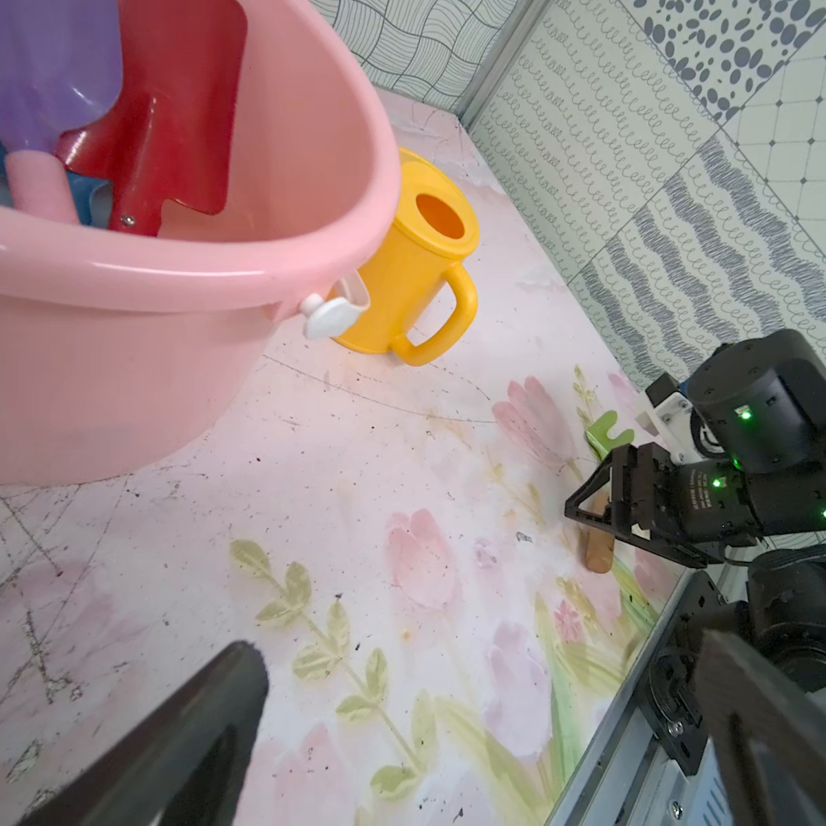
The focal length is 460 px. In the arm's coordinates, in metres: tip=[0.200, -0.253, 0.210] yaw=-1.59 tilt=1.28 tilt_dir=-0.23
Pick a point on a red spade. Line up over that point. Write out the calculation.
Red spade: at (157, 144)
Where the gripper would land: (244, 771)
Gap right in the image ≈ -0.137 m
Gap up in the image ≈ 0.201 m
Image right, in the arm's axes = (cos(yaw), sin(yaw)) = (cos(-1.59), sin(-1.59)) = (-0.019, -1.000)
Image up, in the arm's axes = (-sin(yaw), cos(yaw)) = (1.000, -0.019)
Move = gap right * image right + gap up * image up = -0.137 * (-0.019, -1.000) + 0.201 * (1.000, -0.019) = (0.204, 0.133) m
Goal = tip + move = (0.200, -0.253) + (0.204, 0.133) = (0.404, -0.120) m
Length of the move = sqrt(0.204^2 + 0.133^2) = 0.244 m
Lined up before the move (within 0.02 m)? 0.244 >= 0.02, so no
